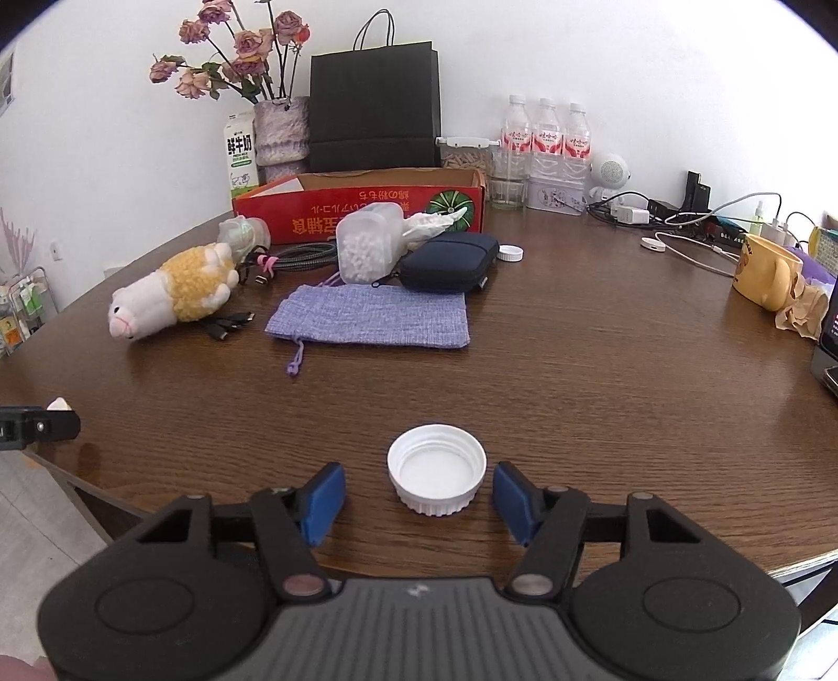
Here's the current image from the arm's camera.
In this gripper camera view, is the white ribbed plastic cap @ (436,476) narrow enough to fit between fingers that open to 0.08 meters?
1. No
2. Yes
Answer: 2
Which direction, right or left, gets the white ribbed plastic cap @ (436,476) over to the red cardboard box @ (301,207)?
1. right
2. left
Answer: 2
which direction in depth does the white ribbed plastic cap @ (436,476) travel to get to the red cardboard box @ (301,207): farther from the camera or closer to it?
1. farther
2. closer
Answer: 1
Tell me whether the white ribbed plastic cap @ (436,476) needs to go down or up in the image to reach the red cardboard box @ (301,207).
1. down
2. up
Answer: 2
